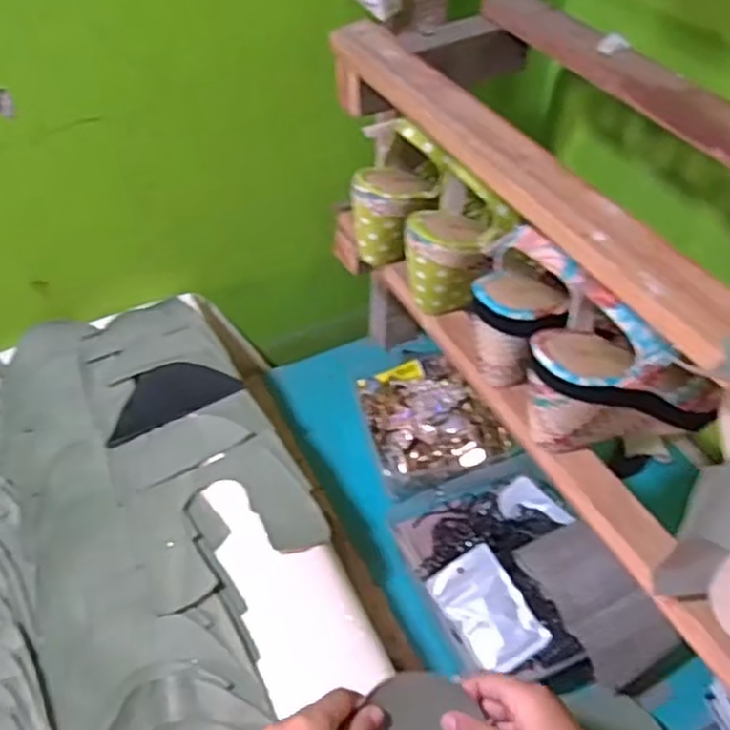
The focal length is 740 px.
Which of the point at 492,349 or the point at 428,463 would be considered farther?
the point at 428,463

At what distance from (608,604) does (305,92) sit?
571 millimetres

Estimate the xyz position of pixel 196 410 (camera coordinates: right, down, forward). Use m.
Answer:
(-0.168, 0.045, 0.725)

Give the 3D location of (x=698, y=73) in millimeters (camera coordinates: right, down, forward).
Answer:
(326, -286, 725)

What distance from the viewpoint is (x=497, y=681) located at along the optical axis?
1.610 feet

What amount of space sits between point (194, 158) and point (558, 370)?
461mm

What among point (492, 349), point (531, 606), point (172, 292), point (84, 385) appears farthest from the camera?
point (172, 292)

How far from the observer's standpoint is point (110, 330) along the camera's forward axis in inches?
31.19

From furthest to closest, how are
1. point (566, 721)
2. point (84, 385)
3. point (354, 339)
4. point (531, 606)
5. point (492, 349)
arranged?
point (354, 339) > point (84, 385) > point (531, 606) > point (492, 349) > point (566, 721)

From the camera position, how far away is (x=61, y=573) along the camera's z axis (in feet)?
2.01

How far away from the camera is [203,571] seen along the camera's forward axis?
61.2cm

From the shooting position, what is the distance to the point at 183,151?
0.75 m

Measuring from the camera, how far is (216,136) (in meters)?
0.76

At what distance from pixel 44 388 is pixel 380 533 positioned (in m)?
0.38

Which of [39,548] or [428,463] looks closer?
[39,548]

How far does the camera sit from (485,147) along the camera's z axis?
0.51m

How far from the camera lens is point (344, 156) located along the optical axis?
800 millimetres

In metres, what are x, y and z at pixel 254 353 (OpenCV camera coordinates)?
(-0.145, -0.016, 0.958)

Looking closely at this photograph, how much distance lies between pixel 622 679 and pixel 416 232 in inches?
16.70

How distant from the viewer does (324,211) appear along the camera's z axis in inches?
32.98

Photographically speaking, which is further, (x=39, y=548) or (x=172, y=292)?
(x=172, y=292)

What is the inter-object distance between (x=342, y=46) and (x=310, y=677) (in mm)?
527

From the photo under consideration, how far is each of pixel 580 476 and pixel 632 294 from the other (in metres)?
0.18
